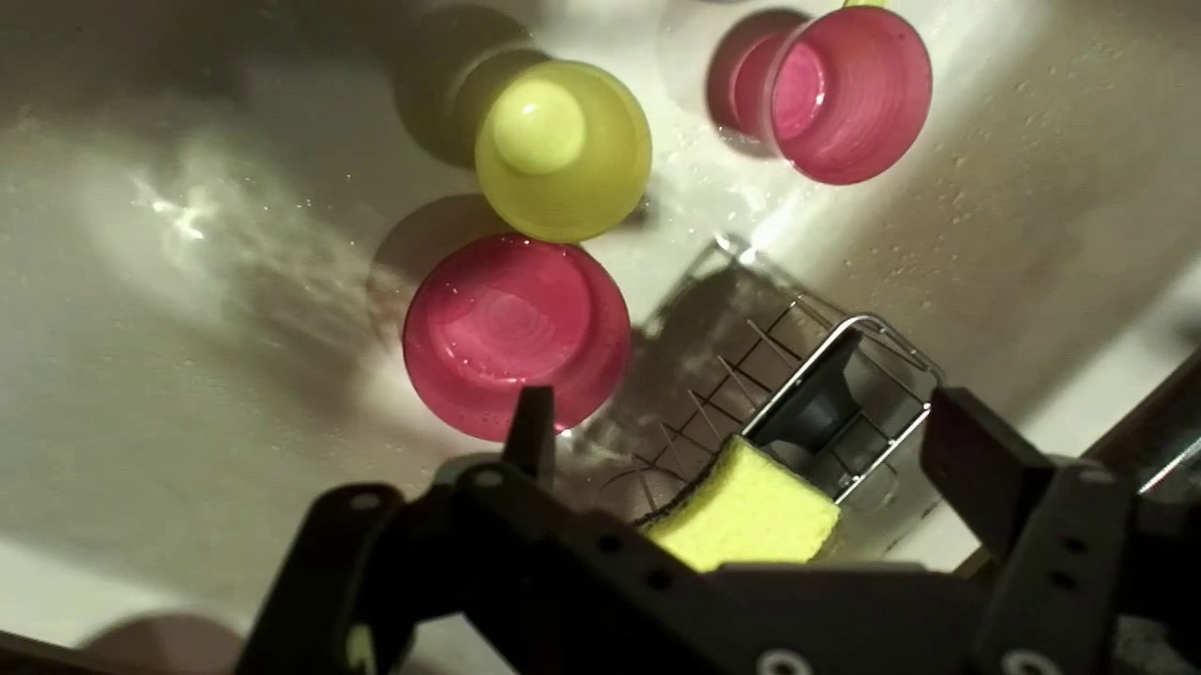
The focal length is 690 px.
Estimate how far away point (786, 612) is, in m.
0.086
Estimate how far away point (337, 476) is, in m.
0.341
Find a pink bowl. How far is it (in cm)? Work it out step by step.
Pixel: (519, 317)
Edges: (403, 354), (628, 315)
Apparent span = sqrt((628 - 403)^2 + (354 - 315)^2) = 228 px
Actual span ≈ 12.4 cm
Depth = focal length * actual span / apparent span = 690 * 12.4 / 228 = 37.5 cm
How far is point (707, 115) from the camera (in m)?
0.381
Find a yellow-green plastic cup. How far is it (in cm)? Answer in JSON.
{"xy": [565, 129], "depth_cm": 36.2}
